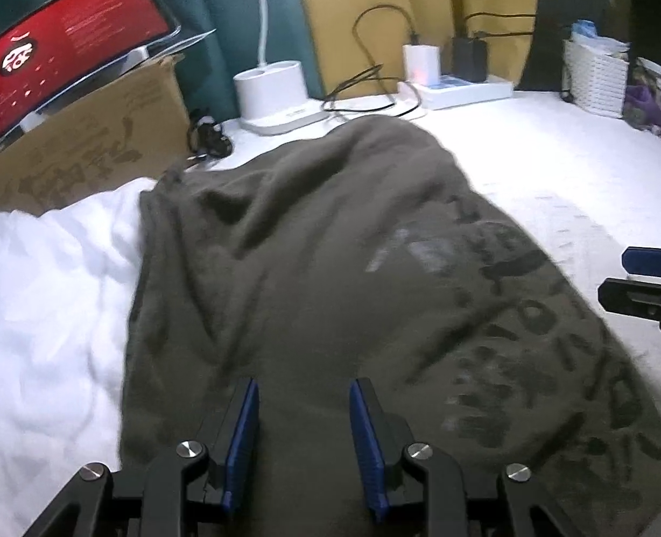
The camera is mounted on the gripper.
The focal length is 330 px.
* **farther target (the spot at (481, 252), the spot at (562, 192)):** The spot at (562, 192)
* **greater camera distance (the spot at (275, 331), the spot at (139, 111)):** The spot at (139, 111)
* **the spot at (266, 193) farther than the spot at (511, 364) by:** 84 mm
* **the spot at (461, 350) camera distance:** 133 mm
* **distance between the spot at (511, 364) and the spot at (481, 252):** 67 mm
